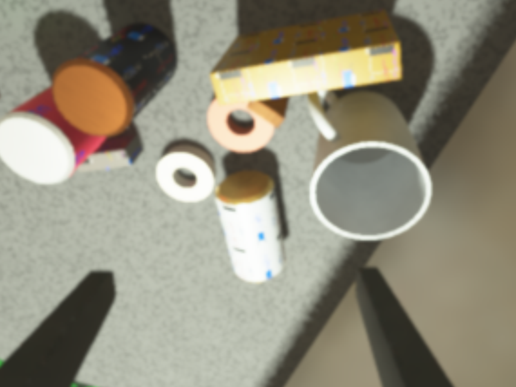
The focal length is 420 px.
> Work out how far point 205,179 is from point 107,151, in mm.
Approximately 110 mm
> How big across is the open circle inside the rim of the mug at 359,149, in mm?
Approximately 94 mm
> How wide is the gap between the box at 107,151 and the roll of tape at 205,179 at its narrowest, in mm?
Approximately 24 mm
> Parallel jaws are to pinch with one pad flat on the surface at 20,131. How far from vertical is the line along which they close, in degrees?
Approximately 0 deg
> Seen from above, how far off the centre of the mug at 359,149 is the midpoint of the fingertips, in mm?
Approximately 131 mm
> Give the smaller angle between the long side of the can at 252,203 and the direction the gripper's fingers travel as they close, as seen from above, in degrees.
Approximately 82 deg
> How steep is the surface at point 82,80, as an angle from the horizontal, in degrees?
Approximately 0 deg
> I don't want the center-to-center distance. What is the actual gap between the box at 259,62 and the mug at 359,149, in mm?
Approximately 12 mm
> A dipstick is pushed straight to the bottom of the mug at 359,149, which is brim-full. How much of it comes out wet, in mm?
Approximately 118 mm
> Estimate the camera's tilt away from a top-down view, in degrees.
Approximately 37 deg
